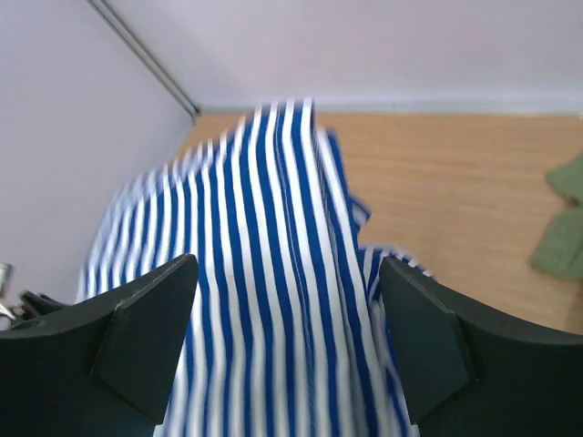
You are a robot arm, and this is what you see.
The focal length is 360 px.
How far does the green cloth at x=557, y=255 sit to either side of the jaws?
right by 0.297 meters

Along the approach direction, how far is the green cloth at x=557, y=255 past the fingertips?
0.139 meters

